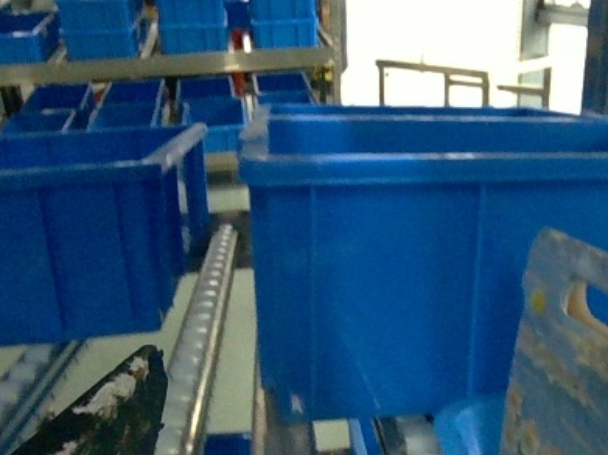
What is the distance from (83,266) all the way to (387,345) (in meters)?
0.343

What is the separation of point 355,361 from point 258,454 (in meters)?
0.084

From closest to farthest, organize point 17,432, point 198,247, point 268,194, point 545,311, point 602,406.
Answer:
point 602,406 → point 545,311 → point 268,194 → point 17,432 → point 198,247

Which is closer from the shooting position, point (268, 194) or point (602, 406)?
point (602, 406)

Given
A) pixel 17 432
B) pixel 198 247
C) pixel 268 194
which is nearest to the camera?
pixel 268 194

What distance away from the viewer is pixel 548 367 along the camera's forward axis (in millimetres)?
294

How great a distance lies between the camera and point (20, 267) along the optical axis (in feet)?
1.983

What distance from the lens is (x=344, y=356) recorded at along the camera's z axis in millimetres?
388

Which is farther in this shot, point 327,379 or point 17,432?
point 17,432

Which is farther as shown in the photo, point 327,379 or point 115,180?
point 115,180

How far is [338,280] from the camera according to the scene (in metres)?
0.372

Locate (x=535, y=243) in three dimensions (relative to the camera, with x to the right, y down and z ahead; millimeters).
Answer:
(119, 8, 311)

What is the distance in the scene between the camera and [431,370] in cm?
39.3

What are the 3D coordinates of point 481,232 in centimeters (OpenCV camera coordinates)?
(10.5, 0.3, 36.5)

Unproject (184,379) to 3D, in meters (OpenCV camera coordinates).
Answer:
(-0.100, 0.129, 0.547)

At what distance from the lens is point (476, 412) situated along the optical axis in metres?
0.386

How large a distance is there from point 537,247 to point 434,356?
0.113 m

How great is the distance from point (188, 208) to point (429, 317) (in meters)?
0.574

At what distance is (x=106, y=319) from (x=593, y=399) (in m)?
0.487

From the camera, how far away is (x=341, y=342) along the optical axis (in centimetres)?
38.5

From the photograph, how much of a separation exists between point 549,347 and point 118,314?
1.482 ft

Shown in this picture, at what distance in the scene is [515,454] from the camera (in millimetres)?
321

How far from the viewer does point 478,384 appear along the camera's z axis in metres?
0.398
